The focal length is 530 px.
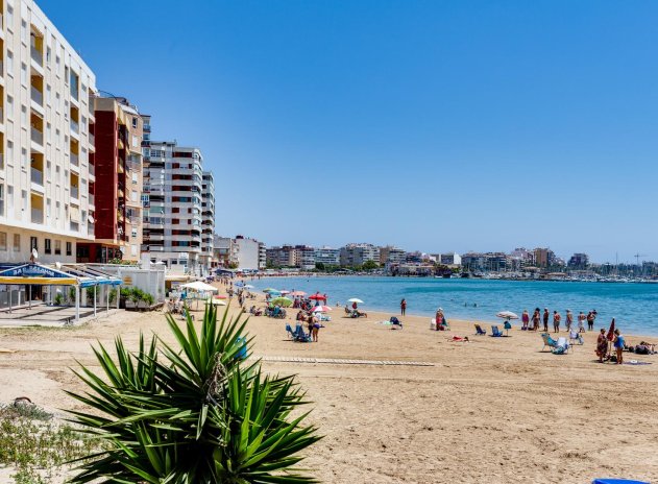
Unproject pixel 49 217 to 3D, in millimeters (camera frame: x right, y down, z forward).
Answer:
(-18401, -1614, 35219)

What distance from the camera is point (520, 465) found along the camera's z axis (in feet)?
31.9

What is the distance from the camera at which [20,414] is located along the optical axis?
33.4 ft

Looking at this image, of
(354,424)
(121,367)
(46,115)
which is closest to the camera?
(121,367)

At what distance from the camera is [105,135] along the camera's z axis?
1841 inches

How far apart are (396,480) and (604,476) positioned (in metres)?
3.70

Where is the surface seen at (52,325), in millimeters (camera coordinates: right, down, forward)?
(-12423, 3774, 24047)

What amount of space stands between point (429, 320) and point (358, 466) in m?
36.6

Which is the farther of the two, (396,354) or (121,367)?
(396,354)

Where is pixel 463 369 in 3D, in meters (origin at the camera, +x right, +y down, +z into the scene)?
(4.87, 4.62, 19.36)

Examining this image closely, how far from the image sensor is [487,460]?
9945 millimetres

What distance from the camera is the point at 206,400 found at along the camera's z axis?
504cm

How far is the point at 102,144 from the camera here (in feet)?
154

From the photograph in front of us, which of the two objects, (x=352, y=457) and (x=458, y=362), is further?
(x=458, y=362)

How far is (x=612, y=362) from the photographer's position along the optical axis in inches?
895

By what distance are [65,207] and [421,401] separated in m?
32.9

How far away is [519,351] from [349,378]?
1252 cm

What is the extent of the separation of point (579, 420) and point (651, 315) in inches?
2326

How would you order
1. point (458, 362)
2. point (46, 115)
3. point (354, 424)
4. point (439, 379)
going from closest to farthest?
point (354, 424)
point (439, 379)
point (458, 362)
point (46, 115)

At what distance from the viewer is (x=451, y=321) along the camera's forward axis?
44312 mm

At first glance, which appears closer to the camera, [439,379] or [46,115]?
[439,379]

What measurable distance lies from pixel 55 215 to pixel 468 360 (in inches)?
1148

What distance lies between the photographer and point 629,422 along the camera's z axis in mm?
12805
